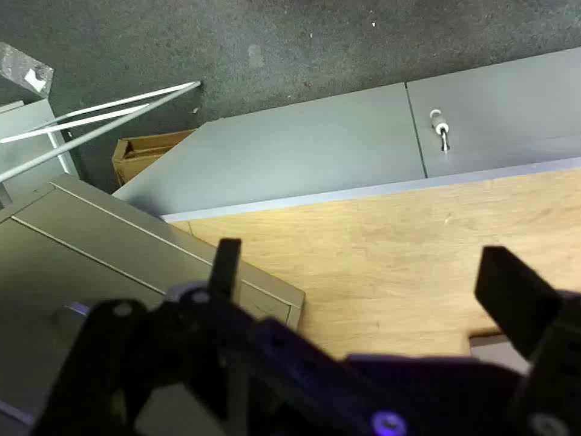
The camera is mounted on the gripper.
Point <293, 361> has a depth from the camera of 8.5 cm.
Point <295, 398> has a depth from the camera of 7.8 cm.
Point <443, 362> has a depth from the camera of 9.6 cm.
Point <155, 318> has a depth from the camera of 11.4 cm.
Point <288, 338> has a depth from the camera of 9.2 cm.
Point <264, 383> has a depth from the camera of 8.6 cm.
